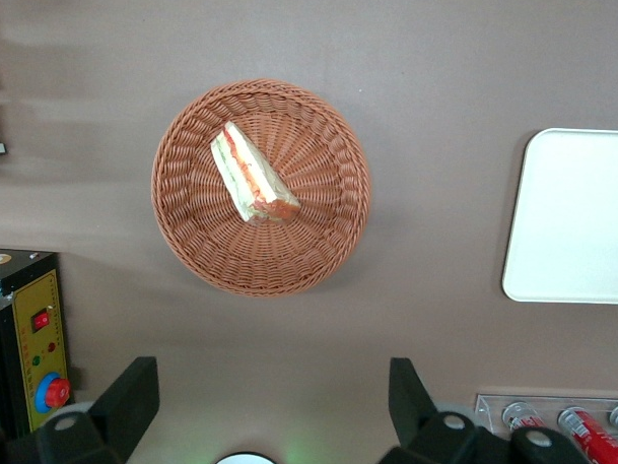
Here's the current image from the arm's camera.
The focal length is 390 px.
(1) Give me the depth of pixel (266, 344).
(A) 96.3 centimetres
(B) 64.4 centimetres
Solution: (B) 64.4 centimetres
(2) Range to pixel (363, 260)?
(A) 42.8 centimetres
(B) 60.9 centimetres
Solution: (B) 60.9 centimetres
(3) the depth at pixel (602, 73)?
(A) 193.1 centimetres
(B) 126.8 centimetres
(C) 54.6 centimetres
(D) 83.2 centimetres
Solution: (C) 54.6 centimetres
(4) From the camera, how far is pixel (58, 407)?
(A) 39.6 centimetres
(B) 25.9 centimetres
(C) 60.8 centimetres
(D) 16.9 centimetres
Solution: (C) 60.8 centimetres
